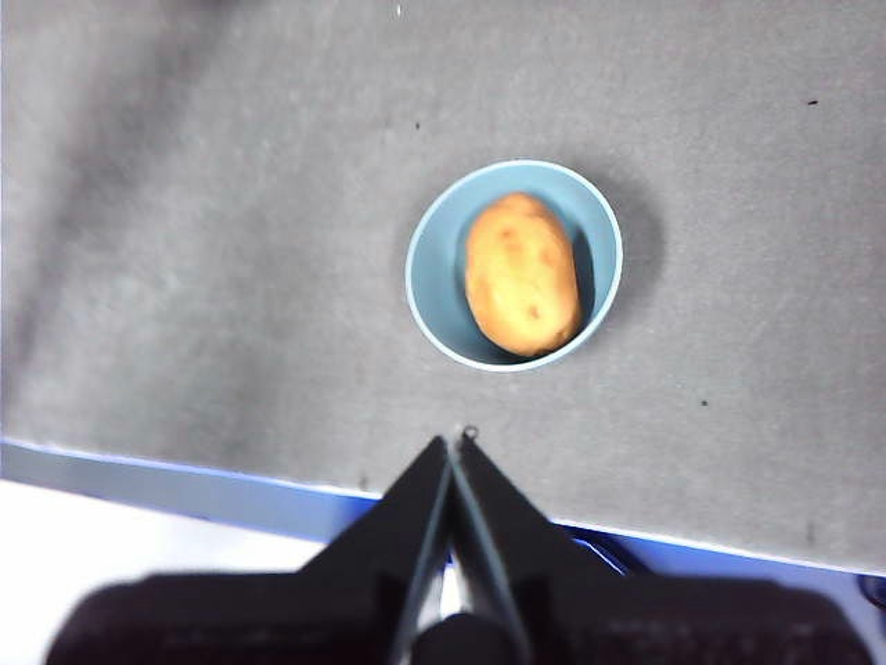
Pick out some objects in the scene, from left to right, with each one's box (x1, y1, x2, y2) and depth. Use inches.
- blue bowl: [406, 159, 623, 371]; 14.5 in
- yellow potato: [465, 193, 581, 356]; 13.1 in

